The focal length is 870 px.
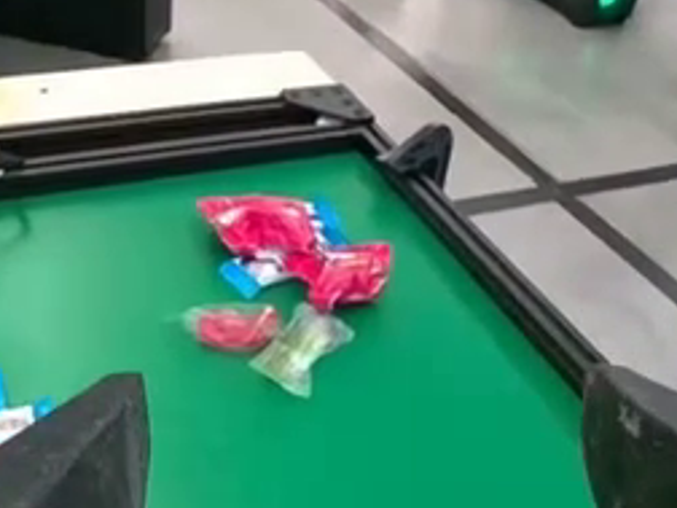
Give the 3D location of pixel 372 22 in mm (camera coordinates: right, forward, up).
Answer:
(114, 3154, 824)

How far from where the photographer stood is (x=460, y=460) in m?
0.462

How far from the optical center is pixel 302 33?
298.6 cm

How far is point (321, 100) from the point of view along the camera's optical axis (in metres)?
0.730

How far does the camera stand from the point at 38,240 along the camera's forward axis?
0.560 metres

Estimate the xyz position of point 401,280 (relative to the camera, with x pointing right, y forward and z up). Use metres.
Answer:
(0.040, 0.580, -0.018)

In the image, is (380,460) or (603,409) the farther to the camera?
(380,460)

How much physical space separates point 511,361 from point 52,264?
290 millimetres

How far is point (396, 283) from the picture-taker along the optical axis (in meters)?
0.576

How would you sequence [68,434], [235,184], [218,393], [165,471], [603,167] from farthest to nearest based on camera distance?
[603,167], [235,184], [218,393], [165,471], [68,434]

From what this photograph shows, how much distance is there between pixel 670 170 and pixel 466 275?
2152 millimetres

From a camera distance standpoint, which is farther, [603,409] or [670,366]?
[670,366]

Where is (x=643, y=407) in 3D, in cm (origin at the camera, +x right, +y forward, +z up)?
(3.2, 9.3, -1.6)

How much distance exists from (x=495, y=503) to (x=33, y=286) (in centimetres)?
29.7

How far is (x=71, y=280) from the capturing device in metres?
0.533

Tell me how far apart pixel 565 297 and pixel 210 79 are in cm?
140.0

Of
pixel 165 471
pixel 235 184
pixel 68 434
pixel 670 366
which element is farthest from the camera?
pixel 670 366

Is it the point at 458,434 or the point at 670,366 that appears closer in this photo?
the point at 458,434

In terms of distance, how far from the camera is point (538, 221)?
2.229 m

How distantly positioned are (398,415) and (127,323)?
166 millimetres

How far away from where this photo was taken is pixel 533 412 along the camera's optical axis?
0.499 metres

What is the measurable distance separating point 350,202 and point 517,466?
250 mm

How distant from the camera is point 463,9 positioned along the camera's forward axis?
3.361m
